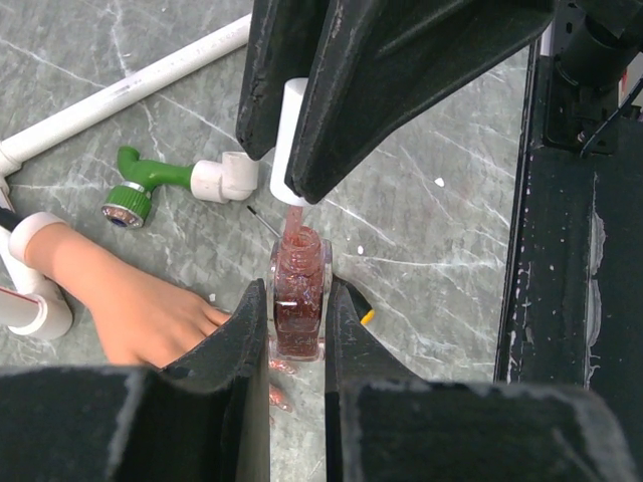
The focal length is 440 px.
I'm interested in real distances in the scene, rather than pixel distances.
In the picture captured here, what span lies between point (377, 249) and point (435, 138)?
13.8cm

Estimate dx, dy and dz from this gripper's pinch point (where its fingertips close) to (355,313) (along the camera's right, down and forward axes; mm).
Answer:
(14, 1, -35)

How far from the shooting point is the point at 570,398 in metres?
0.034

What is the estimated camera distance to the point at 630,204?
1.337ft

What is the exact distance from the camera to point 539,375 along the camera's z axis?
0.360 meters

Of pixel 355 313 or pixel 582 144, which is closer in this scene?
pixel 355 313

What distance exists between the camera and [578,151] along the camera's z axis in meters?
0.428

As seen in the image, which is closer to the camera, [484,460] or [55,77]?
[484,460]

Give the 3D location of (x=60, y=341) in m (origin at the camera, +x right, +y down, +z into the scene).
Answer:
(-0.234, 0.091, 0.387)

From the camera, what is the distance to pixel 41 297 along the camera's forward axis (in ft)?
1.156

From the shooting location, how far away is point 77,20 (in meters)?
0.527

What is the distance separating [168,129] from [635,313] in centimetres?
48.3

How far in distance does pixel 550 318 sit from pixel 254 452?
0.364 m

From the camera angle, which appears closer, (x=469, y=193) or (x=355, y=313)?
(x=355, y=313)

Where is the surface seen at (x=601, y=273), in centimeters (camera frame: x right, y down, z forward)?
(25.2, 2.9, 38.6)

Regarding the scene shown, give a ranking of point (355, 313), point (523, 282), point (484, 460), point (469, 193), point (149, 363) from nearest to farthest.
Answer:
point (484, 460)
point (355, 313)
point (149, 363)
point (523, 282)
point (469, 193)

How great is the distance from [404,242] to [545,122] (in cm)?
19.7

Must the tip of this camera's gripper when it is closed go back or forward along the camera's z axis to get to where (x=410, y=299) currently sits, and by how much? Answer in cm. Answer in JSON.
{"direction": "forward", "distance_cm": 24.0}

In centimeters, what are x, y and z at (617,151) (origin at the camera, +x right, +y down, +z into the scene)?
(29.6, -9.0, 42.8)

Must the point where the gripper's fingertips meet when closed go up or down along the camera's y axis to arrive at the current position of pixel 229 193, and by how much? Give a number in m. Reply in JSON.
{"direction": "up", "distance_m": 0.063}

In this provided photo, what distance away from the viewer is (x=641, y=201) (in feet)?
1.340

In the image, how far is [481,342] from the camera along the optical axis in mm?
374

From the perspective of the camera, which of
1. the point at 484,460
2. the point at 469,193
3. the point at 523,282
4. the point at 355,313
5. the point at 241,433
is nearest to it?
the point at 484,460

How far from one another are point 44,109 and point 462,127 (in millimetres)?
457

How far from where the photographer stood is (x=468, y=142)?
0.446m

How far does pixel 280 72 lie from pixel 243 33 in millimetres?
432

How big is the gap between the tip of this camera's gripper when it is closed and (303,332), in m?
0.016
